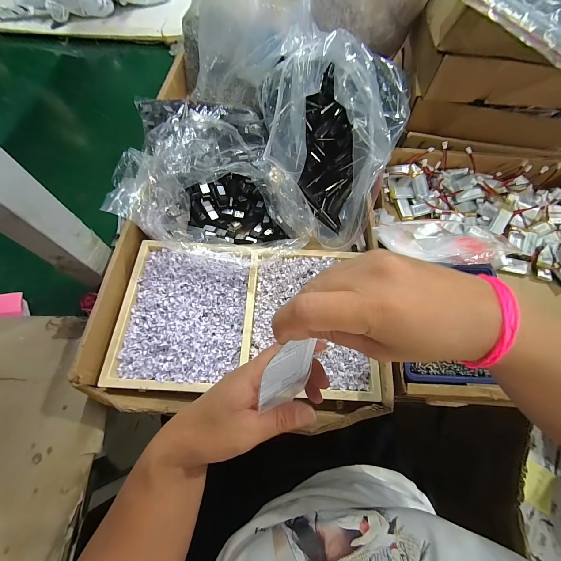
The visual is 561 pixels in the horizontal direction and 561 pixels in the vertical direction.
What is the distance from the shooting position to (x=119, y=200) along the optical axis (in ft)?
1.140

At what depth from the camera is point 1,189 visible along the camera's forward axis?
0.681ft

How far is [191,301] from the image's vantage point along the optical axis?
13.59 inches

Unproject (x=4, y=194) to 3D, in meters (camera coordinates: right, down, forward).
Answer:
(-0.222, -0.069, 0.210)

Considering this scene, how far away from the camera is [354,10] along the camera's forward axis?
0.406 metres

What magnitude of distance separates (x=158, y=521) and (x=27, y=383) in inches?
10.45

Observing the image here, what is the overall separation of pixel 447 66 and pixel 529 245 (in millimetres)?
284

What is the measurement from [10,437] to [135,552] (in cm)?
23.8

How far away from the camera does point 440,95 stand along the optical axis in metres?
0.397

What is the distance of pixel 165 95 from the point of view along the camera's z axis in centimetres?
47.9

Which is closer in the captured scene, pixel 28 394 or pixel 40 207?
pixel 40 207

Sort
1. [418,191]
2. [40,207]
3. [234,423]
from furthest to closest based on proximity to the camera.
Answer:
[418,191], [40,207], [234,423]

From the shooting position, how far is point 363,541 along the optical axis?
21.0cm

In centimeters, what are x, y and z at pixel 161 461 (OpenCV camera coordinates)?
(-8.9, 13.5, 19.5)

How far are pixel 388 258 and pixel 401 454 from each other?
1.547ft

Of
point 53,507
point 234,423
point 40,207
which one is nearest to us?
point 234,423

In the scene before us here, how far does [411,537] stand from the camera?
0.669 feet

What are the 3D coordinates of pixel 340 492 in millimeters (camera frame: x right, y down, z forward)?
(72, 253, 313)

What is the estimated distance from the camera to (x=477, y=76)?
36.4 centimetres

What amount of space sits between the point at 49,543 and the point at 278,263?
39.0 cm

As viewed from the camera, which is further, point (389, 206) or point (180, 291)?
point (389, 206)

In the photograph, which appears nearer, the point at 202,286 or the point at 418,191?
the point at 202,286

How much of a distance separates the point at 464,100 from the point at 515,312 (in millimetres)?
426
